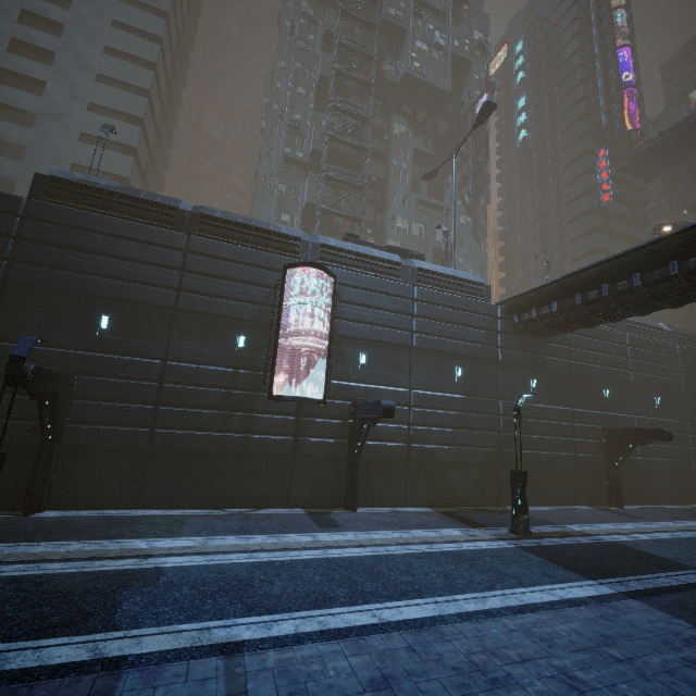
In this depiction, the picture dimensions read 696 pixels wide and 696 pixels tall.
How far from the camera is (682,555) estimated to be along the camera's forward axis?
513 inches

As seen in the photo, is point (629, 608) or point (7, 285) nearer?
point (629, 608)

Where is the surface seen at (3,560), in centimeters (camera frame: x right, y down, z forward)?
(-839, 518, 848)

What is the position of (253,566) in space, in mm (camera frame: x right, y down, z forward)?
(-2511, 5820, 9289)

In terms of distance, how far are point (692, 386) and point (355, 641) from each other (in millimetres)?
34409

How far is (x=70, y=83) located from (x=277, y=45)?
22.9m

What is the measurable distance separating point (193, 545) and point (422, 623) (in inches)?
278

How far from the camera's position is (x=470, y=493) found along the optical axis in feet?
62.6

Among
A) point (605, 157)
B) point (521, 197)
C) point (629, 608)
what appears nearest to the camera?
point (629, 608)

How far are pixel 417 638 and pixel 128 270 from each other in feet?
53.3

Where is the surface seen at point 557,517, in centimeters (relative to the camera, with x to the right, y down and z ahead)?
(1077, 870, 1791)

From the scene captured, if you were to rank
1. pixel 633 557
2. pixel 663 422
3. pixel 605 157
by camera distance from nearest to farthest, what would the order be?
pixel 633 557 < pixel 663 422 < pixel 605 157

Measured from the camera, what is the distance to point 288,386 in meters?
16.5

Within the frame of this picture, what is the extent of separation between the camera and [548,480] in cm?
2114

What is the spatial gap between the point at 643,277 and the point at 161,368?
69.1 ft

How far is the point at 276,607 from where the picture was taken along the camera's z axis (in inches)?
289

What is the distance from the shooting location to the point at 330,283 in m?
18.4

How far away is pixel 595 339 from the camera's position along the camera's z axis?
24578mm

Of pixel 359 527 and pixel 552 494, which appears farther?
pixel 552 494

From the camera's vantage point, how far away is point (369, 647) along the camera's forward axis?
6.23 meters

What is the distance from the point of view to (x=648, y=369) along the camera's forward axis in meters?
26.0

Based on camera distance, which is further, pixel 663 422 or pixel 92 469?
pixel 663 422

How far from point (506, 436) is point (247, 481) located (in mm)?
14588
